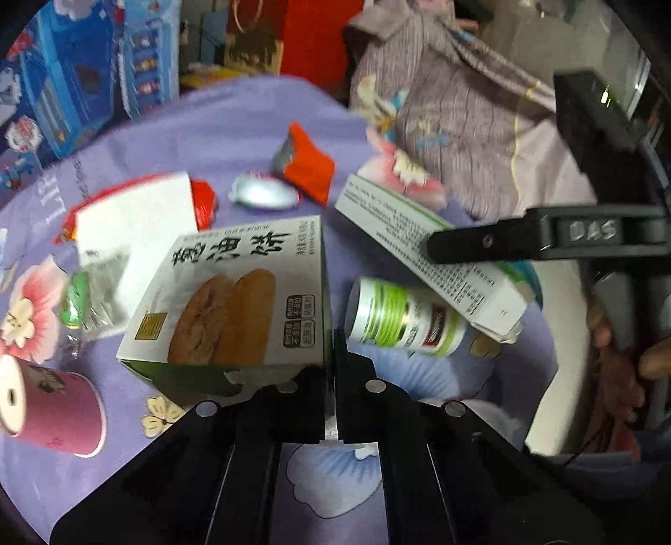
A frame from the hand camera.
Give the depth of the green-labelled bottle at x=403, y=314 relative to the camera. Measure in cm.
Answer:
17.3 cm
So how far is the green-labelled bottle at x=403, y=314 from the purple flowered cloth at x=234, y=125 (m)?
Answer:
0.337 m
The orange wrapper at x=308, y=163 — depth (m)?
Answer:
0.241 m
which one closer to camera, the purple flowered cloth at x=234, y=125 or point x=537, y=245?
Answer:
Point x=537, y=245
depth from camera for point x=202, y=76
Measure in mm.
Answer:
449 mm
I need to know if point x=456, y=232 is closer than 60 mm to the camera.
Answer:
No
